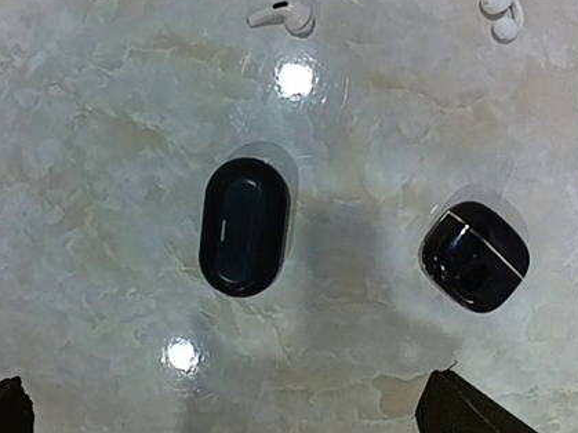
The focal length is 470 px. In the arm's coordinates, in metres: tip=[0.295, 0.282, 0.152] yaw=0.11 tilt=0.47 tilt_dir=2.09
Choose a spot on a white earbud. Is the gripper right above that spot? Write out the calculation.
White earbud: pixel (500, 3)
Spot straight below the gripper: (278, 276)
Error right in the image ≈ 0.118 m
Error up in the image ≈ 0.132 m
Image right, in the arm's axes = (cos(yaw), sin(yaw)) = (cos(0.11), sin(0.11)) = (0.994, 0.110)
Image up, in the arm's axes = (-sin(yaw), cos(yaw)) = (-0.110, 0.994)
Move = error right × image right + error up × image up = 0.118 × (0.994, 0.110) + 0.132 × (-0.110, 0.994) = (0.103, 0.144) m
Goal = tip + move = (0.295, 0.282) + (0.103, 0.144) = (0.398, 0.426) m
Length of the move = √(0.103² + 0.144²) = 0.177 m
Lined up (within 0.02 m)? 0.177 ≥ 0.02, so no
